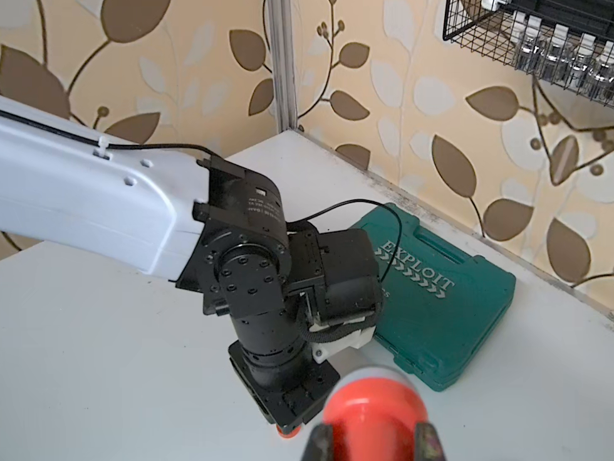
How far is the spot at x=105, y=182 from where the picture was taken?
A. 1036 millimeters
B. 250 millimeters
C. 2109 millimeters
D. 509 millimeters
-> B. 250 millimeters
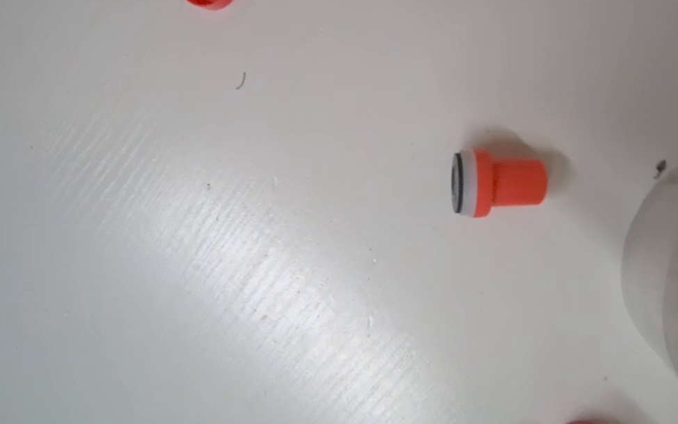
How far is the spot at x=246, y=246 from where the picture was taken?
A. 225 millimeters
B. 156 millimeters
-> A. 225 millimeters
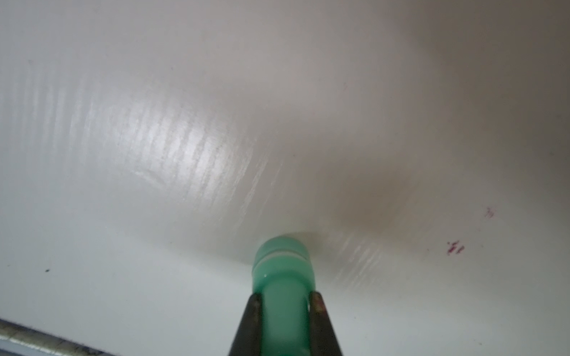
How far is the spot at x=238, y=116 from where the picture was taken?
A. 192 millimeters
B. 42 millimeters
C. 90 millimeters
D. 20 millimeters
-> C. 90 millimeters
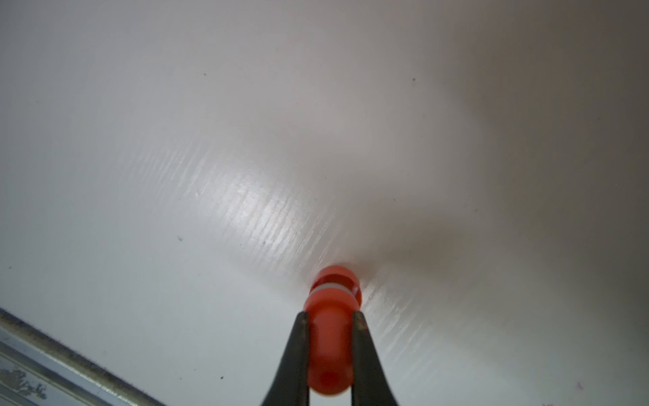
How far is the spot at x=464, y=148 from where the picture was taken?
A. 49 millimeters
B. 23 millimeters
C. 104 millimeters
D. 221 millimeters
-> C. 104 millimeters
